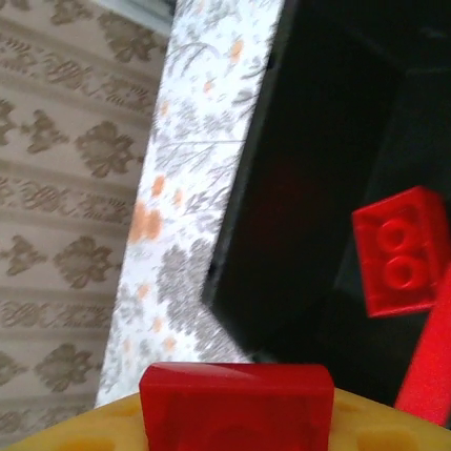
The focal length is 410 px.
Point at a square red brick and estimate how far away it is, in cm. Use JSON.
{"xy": [401, 252], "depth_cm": 17.0}
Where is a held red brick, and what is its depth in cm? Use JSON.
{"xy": [238, 421], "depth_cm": 7.0}
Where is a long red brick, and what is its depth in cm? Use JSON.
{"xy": [448, 336], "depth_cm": 14.0}
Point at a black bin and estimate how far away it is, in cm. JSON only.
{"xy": [290, 209], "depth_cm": 18.6}
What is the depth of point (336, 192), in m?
0.199
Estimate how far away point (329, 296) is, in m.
0.219
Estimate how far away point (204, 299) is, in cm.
18.3
